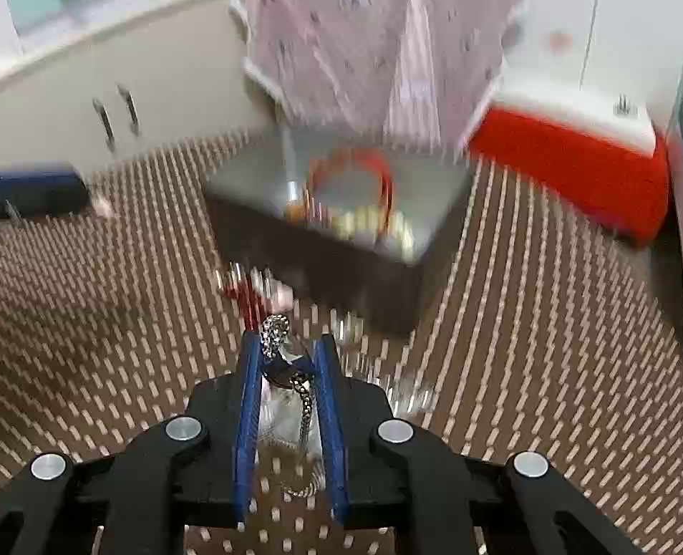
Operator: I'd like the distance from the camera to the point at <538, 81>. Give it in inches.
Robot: around 51.4 inches
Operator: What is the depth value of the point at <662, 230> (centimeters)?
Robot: around 129.7 centimeters
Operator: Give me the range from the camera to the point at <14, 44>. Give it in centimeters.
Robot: around 60.5 centimeters
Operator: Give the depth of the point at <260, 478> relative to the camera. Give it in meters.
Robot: around 0.199 meters
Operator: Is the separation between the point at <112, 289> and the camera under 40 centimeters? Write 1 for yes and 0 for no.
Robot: 1
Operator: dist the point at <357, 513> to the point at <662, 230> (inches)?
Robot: around 67.5 inches
